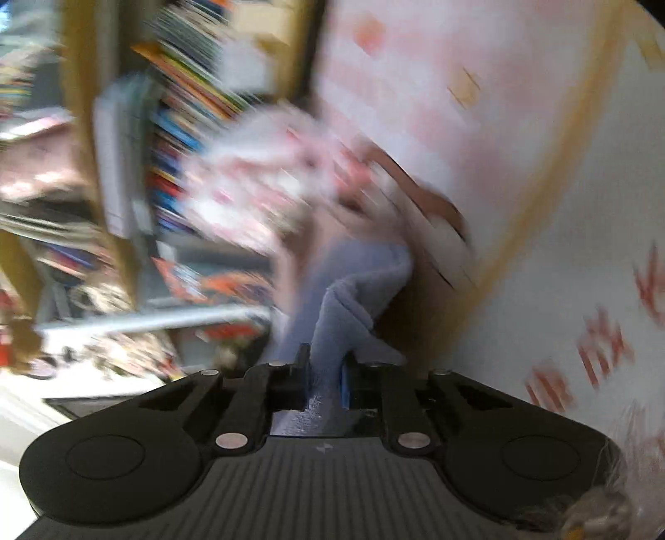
Please report the distance between the lens and the spot at pixel (485, 314).
Answer:
152 millimeters
Tell me whether the spot at pixel (227, 214) is closer to the camera than the spot at pixel (510, 218). Write 1 for yes and 0 for no.
Answer:
0
the depth at the spot at pixel (418, 77)?
Answer:
167 millimeters
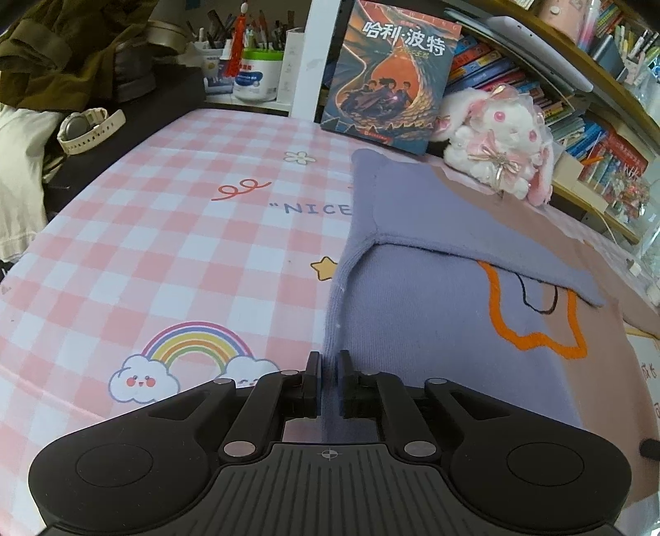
Please report the distance between the lens and the spot at pixel (246, 277).
Answer:
202 millimeters
Tell me whether the spot at pixel (576, 164) is closer to the camera than the spot at pixel (489, 433). Write 1 for yes and 0 for no.
Answer:
0
the depth at the spot at pixel (587, 219)?
Answer:
513 millimeters
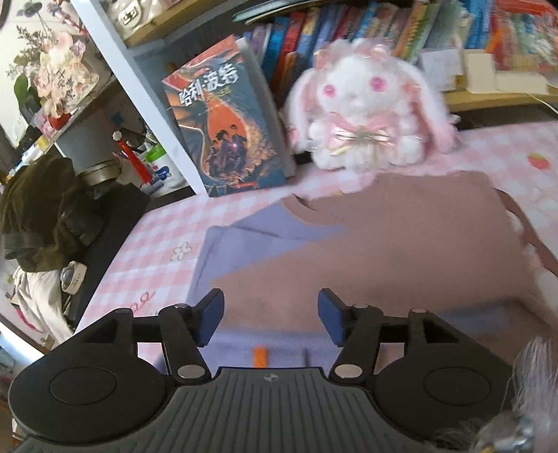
Please report the distance between the lens and the spot at pixel (52, 315).
Answer:
374 millimeters
Tell me whether the spot at pixel (447, 211) is closer to the camera than the spot at pixel (64, 227). Write 1 for yes and 0 for no.
Answer:
1
the depth at the spot at pixel (136, 244)?
Answer:
470 millimeters
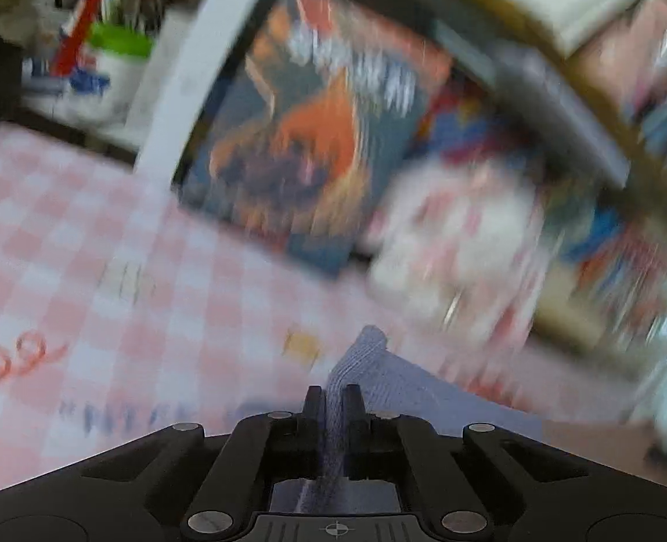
Please report the distance between the lens and the spot at pixel (447, 137).
Answer:
470 millimeters
Tell me whether the spot at pixel (176, 80) is closer to the camera than the spot at pixel (463, 253). Write 1 for yes and 0 for no.
Answer:
1
the depth at the spot at pixel (232, 264)?
Answer:
370 millimeters
